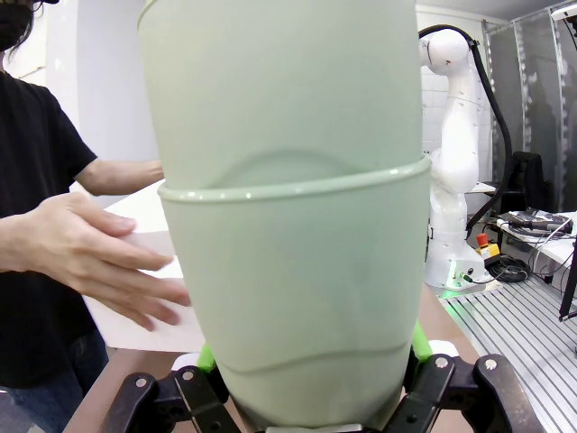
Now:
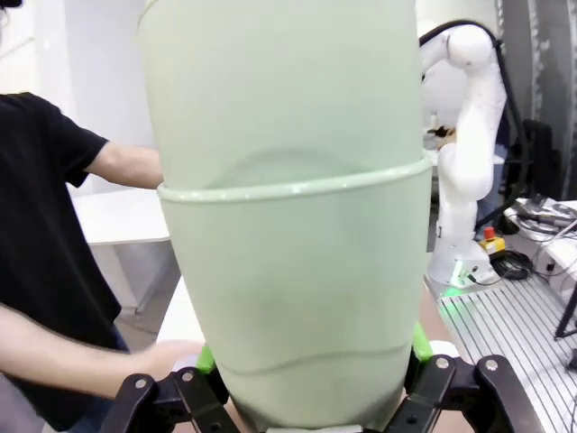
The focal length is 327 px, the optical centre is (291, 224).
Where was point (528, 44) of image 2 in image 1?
[517, 80]
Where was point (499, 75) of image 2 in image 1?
[477, 75]
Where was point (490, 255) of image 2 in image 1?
[485, 260]
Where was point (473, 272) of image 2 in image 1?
[469, 274]
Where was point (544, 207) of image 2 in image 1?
[536, 216]
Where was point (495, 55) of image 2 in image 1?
[472, 56]
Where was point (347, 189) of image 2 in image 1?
moved
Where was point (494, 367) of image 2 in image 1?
on the gripper
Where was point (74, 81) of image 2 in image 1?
[80, 102]
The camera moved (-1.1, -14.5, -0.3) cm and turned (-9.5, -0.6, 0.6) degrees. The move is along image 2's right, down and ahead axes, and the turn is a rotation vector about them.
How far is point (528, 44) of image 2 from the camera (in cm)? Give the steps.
In image 1: (517, 80)
Lens distortion: too large to triangulate
Depth ≈ 247.1 cm
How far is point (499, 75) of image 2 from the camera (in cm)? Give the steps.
In image 1: (477, 75)
Lens distortion: too large to triangulate
Depth ≈ 61.5 cm
